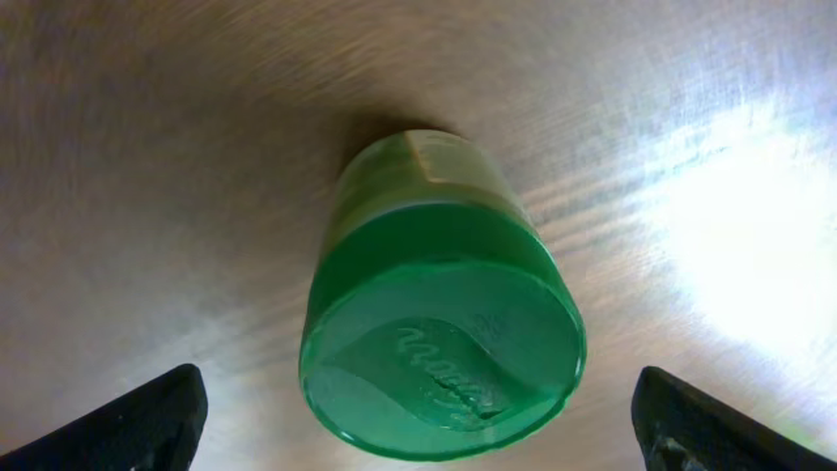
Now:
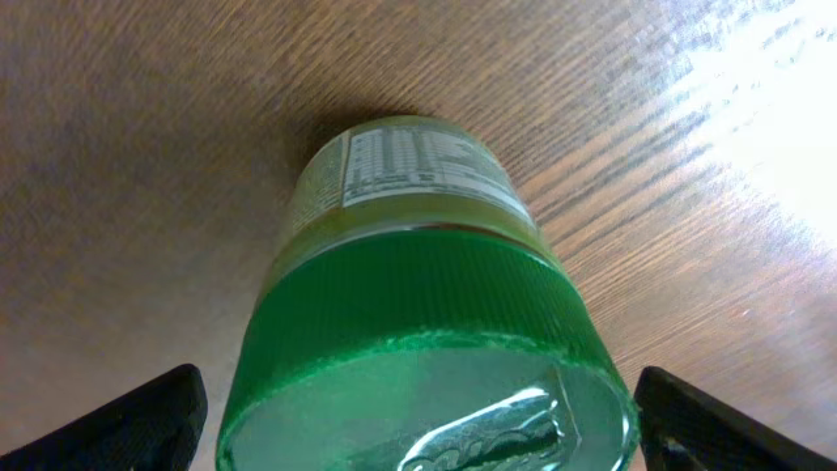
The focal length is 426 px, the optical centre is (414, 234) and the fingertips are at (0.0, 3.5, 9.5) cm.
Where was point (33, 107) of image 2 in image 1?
[126, 34]
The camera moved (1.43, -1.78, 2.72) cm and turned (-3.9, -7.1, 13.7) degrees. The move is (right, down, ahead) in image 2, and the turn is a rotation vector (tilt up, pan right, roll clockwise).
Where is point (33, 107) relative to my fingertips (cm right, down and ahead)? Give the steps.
Match in image 1: (126, 34)
Lens distortion: small
With the camera's turn undone = (126, 34) rotated by (3.9, 7.1, -13.7) degrees = (151, 80)
Parallax in x = 151 - 33 = 118 px
Pixels from centre = 151 - 414 = -263 px
Depth = (focal length · move right - pixels from centre · move ahead) / parallax = (426 · 1.43 - (-263) · 2.72) / 118 = (609.18 - (-715.36)) / 118 = 1324.54 / 118 = 11.2 cm
Right of the camera ≈ -10.2 cm
Down from the camera ≈ -3.4 cm
From the fingertips = (right, down, depth) - fingertips = (-10.2, -3.4, 11.2) - (0.0, 3.5, 9.5) = (-10.2, -6.9, 1.7) cm
Between the fingers? no
